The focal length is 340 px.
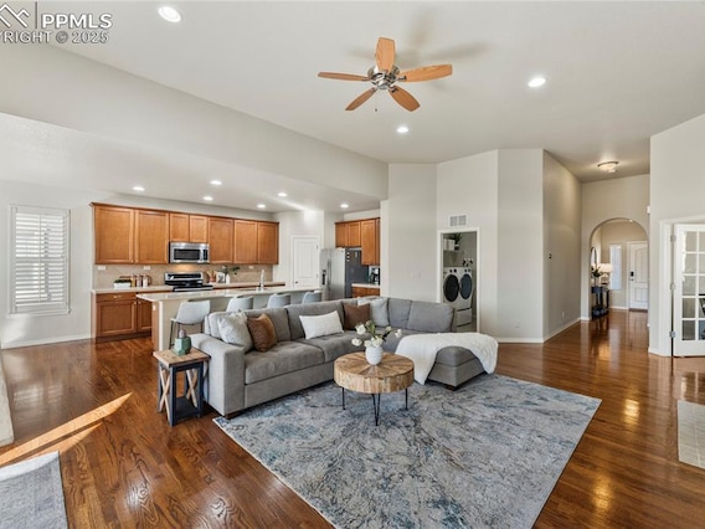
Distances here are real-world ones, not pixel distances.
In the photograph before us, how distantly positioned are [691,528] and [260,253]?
26.8 feet

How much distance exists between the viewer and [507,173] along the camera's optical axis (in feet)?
19.1

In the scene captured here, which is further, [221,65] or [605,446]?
[221,65]

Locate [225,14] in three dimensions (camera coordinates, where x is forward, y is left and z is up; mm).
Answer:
(2574, 964, 1899)

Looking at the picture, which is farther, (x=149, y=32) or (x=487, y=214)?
(x=487, y=214)

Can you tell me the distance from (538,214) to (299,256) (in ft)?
17.8

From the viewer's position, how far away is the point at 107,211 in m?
6.26

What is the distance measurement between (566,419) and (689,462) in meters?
0.79

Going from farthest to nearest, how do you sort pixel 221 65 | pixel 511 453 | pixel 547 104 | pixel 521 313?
pixel 521 313, pixel 547 104, pixel 221 65, pixel 511 453

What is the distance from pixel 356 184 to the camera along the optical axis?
5.87m

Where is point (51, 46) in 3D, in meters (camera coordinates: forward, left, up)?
(2.99, 2.65, 1.92)

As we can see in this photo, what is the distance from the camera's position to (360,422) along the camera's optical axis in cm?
296

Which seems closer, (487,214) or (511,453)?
(511,453)

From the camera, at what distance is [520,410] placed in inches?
126

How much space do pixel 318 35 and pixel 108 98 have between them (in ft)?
7.08

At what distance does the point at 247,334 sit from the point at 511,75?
3781 millimetres

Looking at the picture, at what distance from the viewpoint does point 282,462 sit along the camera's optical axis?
2.41 meters

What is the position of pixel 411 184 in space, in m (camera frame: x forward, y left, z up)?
(6.56, -1.15, 1.55)

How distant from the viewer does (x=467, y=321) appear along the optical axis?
6.64 metres

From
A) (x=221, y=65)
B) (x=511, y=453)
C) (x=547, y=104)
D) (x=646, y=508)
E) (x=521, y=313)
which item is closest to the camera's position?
(x=646, y=508)

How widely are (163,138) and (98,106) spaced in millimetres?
581

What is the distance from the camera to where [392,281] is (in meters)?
6.44

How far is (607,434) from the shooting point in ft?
9.22
